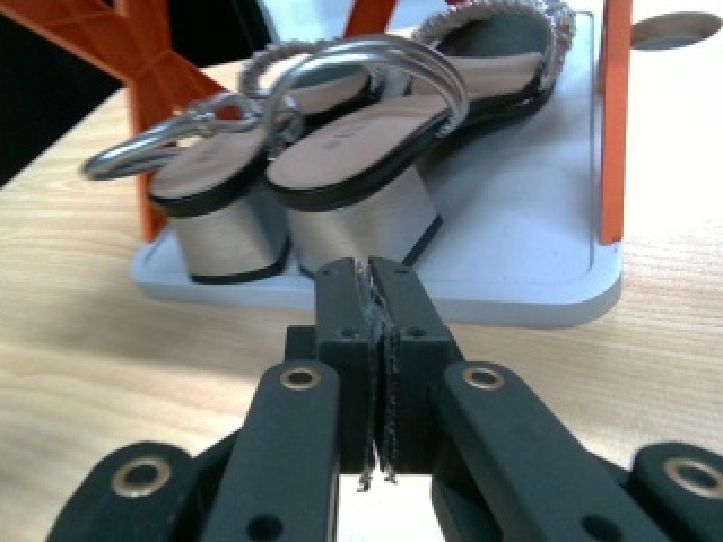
The 3D distance between pixel (x=568, y=396) and the grey base tray at (x=532, y=272) comes to 48 mm.
Of the two, pixel (x=543, y=220) and pixel (x=568, y=396), the farther is pixel (x=543, y=220).
Along the camera's viewing axis, pixel (x=462, y=423) is 65 mm out.
From the viewpoint, pixel (x=25, y=181) is farther than pixel (x=520, y=357) by approximately 267 mm.
Between pixel (x=163, y=68) and pixel (x=543, y=220), the distance is 230 mm.
From the camera's viewpoint, the farther of the grey base tray at (x=532, y=272) and pixel (x=473, y=73) is pixel (x=473, y=73).
As far as I can tell, pixel (x=163, y=68) is 284 mm from the camera.
